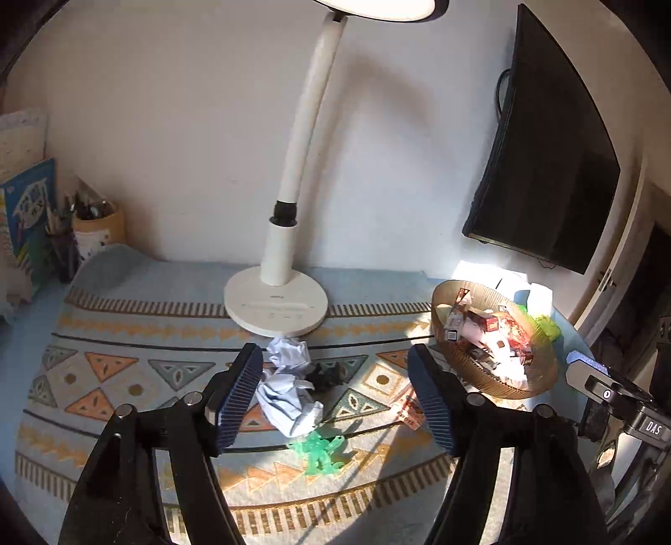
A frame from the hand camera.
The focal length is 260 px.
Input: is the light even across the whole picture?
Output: no, there's a bright patch of light around the right side of the table while other parts are in shadow.
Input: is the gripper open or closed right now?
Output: it's open, with a wide gap between the two fingers.
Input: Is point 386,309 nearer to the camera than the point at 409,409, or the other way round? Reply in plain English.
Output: Between the point at 409,409 and point 386,309, the lens is nearest to the point at 409,409.
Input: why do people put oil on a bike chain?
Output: it cuts down friction and wear and helps keep rust away.
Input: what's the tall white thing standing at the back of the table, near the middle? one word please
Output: lamp
